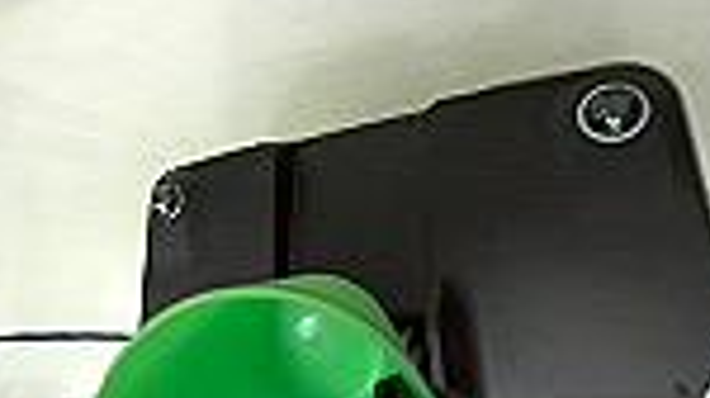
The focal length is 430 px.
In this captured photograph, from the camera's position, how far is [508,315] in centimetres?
38.3

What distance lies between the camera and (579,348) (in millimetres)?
363

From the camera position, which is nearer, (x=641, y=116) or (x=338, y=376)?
(x=338, y=376)

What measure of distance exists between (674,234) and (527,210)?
0.363 ft

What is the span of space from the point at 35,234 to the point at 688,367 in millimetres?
1232

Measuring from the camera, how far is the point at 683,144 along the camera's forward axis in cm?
35.6

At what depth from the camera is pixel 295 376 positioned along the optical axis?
0.177 m

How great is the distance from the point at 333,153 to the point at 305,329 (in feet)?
1.349

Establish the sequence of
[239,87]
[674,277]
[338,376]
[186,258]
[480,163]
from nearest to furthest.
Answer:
[338,376], [674,277], [480,163], [186,258], [239,87]

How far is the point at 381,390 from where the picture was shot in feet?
0.418

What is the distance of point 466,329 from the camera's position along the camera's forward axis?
0.388 meters

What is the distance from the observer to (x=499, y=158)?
413 millimetres

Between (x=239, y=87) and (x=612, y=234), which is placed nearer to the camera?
(x=612, y=234)

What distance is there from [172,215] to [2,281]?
795 millimetres

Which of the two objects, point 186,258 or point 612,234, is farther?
point 186,258

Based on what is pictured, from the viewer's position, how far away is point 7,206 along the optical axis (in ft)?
3.481

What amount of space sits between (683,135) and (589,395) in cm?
22.8

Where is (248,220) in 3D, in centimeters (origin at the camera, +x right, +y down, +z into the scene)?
(-13.7, 2.8, 54.5)

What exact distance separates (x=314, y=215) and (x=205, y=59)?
0.532 m

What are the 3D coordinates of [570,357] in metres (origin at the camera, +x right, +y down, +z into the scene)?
(0.182, 0.135, 0.364)

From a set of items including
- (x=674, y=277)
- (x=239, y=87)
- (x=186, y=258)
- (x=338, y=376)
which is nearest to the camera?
(x=338, y=376)

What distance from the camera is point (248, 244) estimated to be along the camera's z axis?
21.08 inches

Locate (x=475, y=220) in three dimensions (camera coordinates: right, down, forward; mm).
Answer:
(114, 20, 408)
